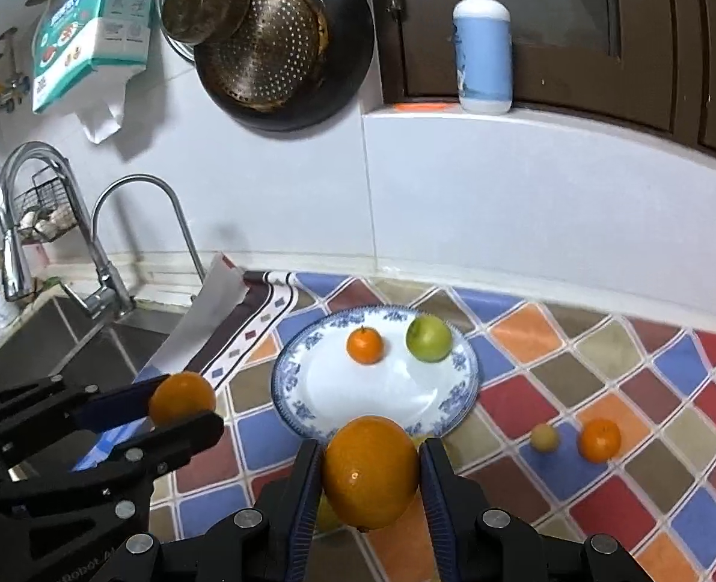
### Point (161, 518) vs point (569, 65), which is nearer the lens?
Weighing point (161, 518) against point (569, 65) for camera distance, the nearer is point (161, 518).

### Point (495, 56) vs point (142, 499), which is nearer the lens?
Weighing point (495, 56) against point (142, 499) for camera distance, the nearer is point (142, 499).

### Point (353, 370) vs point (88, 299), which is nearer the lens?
Weighing point (353, 370) against point (88, 299) for camera distance, the nearer is point (353, 370).

